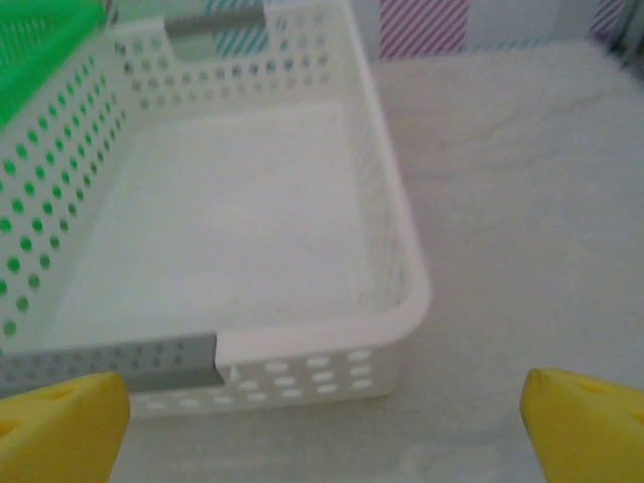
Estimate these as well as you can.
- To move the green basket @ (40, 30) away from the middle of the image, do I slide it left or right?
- left
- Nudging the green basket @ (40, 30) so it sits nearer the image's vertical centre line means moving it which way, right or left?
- right
